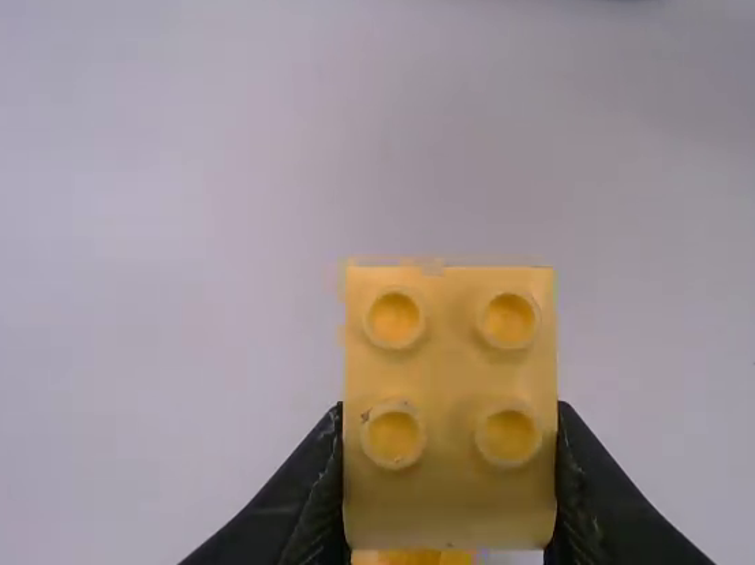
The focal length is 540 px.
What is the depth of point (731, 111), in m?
0.29
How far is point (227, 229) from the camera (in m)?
0.27
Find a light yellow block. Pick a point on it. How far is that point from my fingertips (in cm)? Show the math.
Where the fingertips would meet: pixel (436, 436), depth ≈ 9.5 cm
Light yellow block: pixel (451, 407), depth ≈ 7.8 cm
Ahead = object depth - fingertip depth = 7.8 - 9.5 = -1.7 cm
Right of the fingertips ≈ 0.2 cm
Down from the fingertips ≈ -1.0 cm
Total distance = √(ahead² + right² + down²) = √((-1.7)² + 0.2² + (-1.0)²) = 2.0 cm
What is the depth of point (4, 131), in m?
0.30
